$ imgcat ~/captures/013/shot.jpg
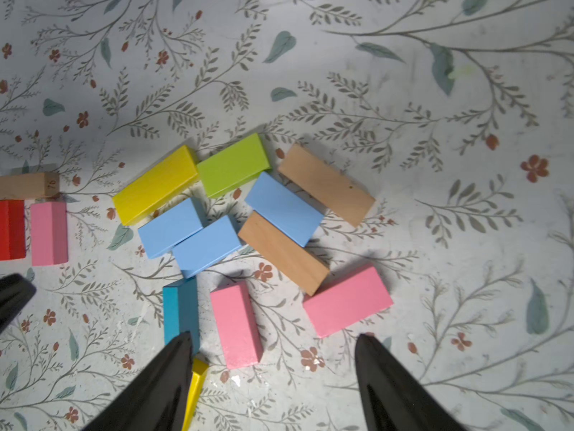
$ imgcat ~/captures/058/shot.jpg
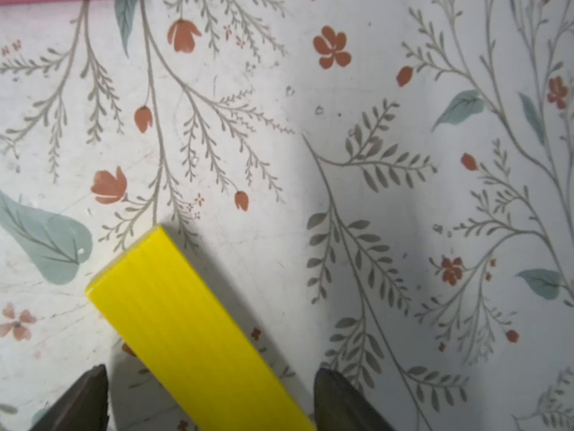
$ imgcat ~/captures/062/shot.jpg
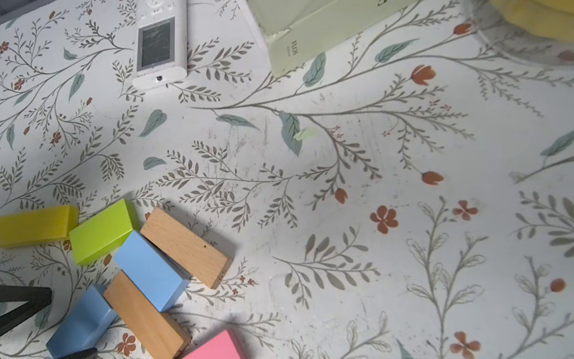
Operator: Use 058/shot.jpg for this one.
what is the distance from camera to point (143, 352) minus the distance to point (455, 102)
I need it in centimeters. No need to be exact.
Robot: -8 cm
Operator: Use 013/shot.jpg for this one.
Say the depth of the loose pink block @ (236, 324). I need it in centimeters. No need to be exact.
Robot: 20 cm
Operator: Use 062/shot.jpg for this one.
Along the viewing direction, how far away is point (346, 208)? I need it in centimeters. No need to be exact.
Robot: 24 cm
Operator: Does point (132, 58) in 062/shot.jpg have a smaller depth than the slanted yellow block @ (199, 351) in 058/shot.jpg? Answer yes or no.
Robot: no
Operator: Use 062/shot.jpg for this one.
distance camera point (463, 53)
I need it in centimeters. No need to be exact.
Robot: 27 cm
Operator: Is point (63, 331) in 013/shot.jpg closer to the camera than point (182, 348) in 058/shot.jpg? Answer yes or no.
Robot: no
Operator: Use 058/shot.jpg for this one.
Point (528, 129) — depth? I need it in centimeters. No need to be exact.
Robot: 18 cm
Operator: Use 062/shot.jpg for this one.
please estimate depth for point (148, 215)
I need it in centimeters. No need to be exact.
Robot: 25 cm
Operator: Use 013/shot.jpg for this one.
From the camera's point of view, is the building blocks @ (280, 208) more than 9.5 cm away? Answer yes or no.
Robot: yes
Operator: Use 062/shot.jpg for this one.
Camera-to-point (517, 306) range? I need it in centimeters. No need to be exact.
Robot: 21 cm
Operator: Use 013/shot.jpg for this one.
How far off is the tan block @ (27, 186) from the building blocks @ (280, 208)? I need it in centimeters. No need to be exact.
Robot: 27 cm
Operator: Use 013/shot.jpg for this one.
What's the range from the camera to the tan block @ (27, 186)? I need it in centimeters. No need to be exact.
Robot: 24 cm
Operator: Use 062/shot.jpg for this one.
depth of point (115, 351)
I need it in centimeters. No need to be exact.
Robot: 22 cm
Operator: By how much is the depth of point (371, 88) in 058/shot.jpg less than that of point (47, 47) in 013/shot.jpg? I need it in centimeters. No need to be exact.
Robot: 12 cm
